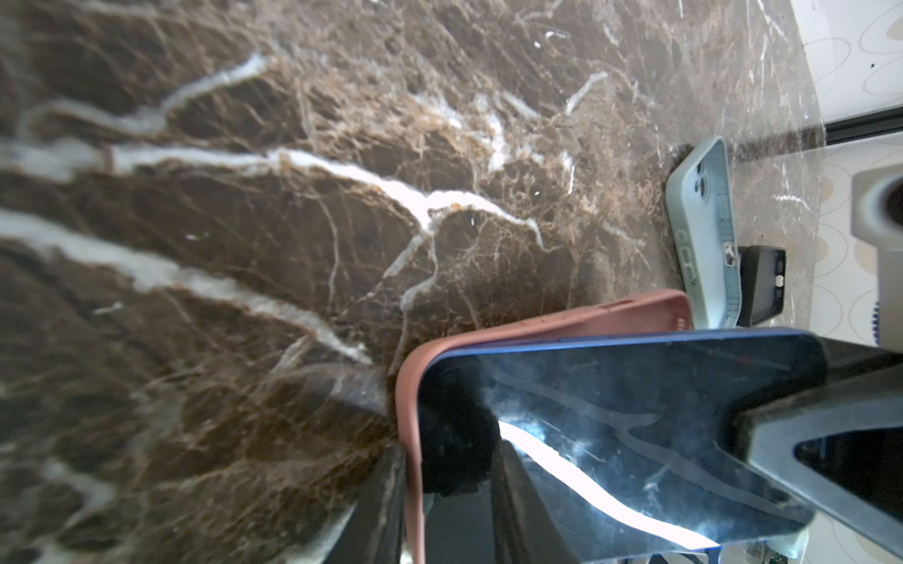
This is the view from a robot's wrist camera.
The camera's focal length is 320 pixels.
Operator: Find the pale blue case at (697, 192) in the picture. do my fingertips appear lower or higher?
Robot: In the picture, the fingertips appear lower than the pale blue case at (697, 192).
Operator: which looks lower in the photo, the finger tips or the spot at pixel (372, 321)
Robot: The finger tips are lower in the photo.
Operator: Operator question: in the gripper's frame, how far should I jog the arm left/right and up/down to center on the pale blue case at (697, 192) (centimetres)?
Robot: It's 18.1cm to the right and 4.0cm up.
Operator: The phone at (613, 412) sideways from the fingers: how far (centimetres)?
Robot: Looks like 5.5cm to the right.
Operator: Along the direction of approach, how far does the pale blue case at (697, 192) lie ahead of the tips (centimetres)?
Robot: Around 16.4cm to go.
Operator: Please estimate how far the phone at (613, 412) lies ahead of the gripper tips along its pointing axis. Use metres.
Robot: The phone at (613, 412): 0.012m.
